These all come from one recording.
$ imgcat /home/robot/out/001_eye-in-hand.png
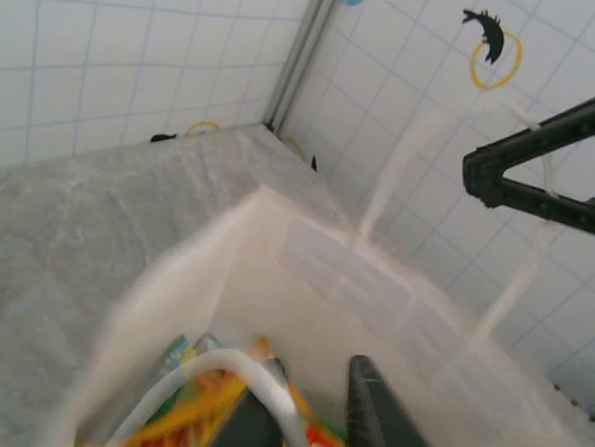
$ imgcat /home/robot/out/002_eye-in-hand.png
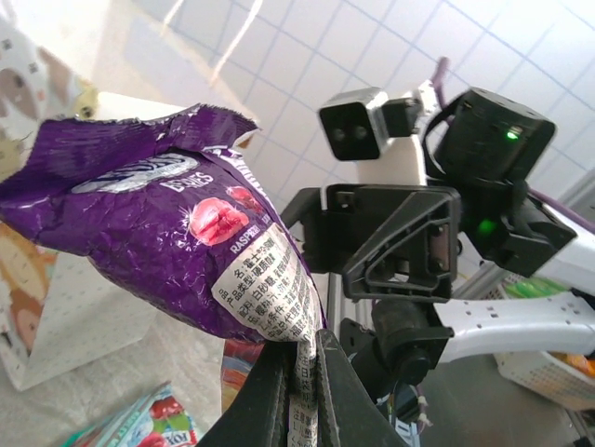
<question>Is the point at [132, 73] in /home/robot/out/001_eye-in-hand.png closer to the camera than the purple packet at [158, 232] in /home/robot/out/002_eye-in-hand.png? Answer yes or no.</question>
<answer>no</answer>
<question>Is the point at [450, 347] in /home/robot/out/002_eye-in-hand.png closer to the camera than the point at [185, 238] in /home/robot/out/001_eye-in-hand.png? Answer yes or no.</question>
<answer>yes</answer>
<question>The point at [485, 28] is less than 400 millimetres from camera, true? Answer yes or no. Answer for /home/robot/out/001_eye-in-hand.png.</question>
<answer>no</answer>
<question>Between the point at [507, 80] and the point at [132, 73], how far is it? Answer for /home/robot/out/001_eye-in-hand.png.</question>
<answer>roughly 512 millimetres</answer>
